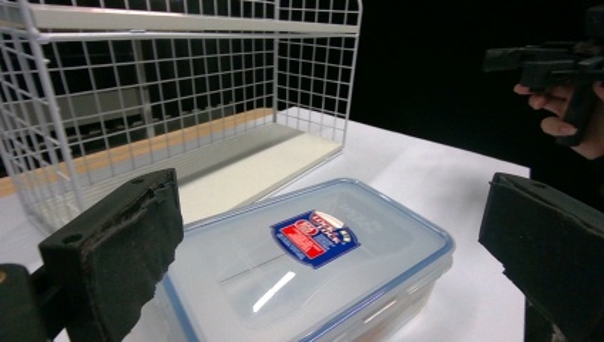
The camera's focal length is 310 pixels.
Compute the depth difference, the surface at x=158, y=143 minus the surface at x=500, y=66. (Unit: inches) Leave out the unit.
4.6

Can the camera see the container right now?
yes

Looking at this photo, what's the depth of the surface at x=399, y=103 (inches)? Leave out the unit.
29.9

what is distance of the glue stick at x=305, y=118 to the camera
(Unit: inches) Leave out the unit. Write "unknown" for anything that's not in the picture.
unknown

